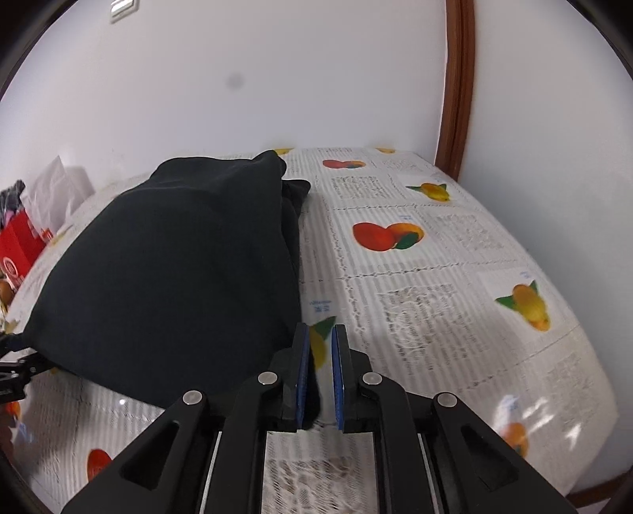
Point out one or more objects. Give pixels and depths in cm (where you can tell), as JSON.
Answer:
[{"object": "dark garment", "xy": [170, 273]}, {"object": "fruit-print tablecloth", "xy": [435, 277], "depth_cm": 21.3}]

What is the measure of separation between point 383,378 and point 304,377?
0.091 ft

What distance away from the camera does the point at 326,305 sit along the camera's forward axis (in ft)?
0.627

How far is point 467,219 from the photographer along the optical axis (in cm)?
30.1

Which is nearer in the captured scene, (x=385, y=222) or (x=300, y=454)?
(x=300, y=454)

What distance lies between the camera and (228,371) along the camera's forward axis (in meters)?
0.131

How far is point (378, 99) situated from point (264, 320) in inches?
23.34

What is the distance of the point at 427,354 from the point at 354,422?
0.115m

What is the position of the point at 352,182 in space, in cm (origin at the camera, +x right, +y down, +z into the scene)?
(5.0, -13.3, 36.7)

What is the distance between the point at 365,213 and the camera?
29.5cm

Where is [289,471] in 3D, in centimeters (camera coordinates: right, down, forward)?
(-1.8, 11.5, 9.9)

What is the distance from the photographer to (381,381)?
74 mm

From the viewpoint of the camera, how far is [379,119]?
20.66 inches

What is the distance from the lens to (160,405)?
4.57 inches

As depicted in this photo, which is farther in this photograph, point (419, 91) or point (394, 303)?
point (419, 91)

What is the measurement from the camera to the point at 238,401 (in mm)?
62

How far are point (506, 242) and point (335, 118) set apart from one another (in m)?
0.464

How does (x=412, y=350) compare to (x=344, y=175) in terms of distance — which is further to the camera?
(x=344, y=175)
